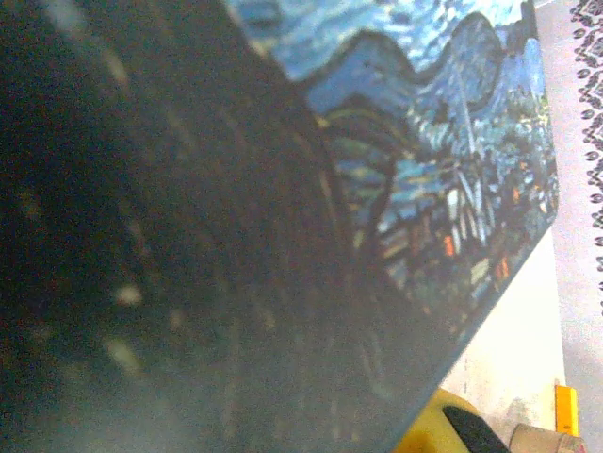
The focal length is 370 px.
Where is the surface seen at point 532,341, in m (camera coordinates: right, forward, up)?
(0.235, 0.362, -0.110)

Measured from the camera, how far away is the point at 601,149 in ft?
1.646

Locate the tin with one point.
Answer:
(443, 142)

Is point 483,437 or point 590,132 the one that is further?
point 590,132

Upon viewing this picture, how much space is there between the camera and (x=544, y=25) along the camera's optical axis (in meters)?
0.557

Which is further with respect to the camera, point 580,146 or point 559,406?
point 580,146

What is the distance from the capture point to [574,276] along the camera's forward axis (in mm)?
514

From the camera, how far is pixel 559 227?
52.9cm

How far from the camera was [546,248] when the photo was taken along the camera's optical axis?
17.68 inches

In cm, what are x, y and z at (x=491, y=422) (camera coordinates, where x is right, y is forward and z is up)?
(14.0, 26.1, -13.7)

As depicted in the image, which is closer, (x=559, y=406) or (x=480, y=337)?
(x=480, y=337)

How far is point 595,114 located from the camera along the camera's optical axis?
1.669ft

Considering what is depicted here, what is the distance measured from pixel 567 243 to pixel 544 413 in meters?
0.264

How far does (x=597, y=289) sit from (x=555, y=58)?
0.338 metres

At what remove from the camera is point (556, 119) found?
0.540 meters

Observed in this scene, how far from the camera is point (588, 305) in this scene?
501 mm

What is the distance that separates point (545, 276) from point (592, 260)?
134 mm

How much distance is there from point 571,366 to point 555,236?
182mm
